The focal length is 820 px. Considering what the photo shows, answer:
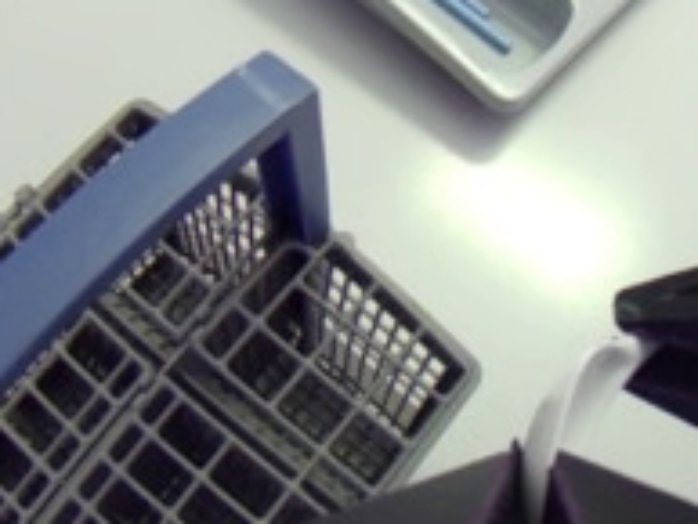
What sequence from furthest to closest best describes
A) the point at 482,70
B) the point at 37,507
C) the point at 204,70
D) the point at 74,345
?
the point at 204,70 → the point at 482,70 → the point at 74,345 → the point at 37,507

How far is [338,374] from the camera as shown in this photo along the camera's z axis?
247 millimetres

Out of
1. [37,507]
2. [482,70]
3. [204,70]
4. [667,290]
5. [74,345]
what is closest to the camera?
[667,290]

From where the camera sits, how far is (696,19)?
1.517 ft

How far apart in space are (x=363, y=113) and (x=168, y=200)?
27.2 centimetres

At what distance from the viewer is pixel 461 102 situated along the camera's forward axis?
422mm

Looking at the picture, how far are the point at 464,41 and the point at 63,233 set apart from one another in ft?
1.08

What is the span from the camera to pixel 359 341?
247 mm

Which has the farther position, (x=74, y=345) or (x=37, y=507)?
(x=74, y=345)

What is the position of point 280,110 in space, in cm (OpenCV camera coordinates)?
(-1.5, -3.1, 16.9)

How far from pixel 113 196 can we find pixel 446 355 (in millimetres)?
125

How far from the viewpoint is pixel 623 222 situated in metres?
0.40

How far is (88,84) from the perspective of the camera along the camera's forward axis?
412 mm

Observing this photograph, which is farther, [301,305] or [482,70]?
[482,70]

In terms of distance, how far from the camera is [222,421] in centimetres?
23.3

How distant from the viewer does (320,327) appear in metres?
0.25

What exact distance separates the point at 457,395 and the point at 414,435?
0.02 meters

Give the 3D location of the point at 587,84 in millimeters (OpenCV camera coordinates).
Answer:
(131, -99, 435)

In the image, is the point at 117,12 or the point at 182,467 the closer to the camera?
the point at 182,467

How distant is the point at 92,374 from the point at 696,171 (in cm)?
33.3

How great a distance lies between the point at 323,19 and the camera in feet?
1.44

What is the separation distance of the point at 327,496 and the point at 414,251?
18.0cm

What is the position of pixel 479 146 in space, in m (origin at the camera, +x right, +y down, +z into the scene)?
(0.066, -0.059, 0.413)
